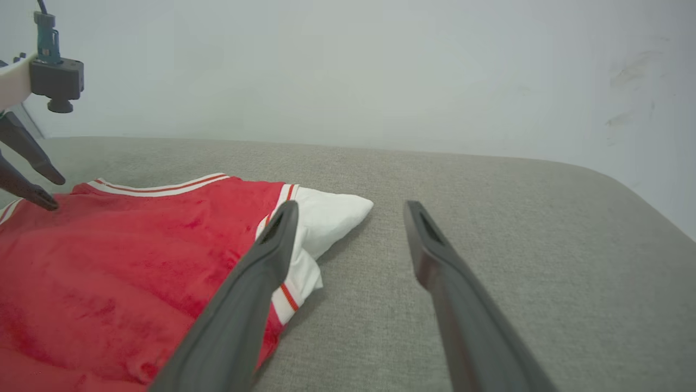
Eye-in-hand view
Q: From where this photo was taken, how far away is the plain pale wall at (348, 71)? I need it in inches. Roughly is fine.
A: Approx. 20 inches
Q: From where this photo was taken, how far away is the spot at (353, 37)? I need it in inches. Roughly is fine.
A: Approx. 19 inches
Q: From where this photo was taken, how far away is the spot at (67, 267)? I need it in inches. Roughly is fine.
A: Approx. 7 inches
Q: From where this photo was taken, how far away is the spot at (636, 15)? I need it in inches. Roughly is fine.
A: Approx. 16 inches
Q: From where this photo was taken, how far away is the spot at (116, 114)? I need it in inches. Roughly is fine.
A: Approx. 25 inches
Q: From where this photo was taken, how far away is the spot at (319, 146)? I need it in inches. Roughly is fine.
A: Approx. 17 inches
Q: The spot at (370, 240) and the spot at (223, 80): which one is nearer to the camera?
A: The spot at (370, 240)
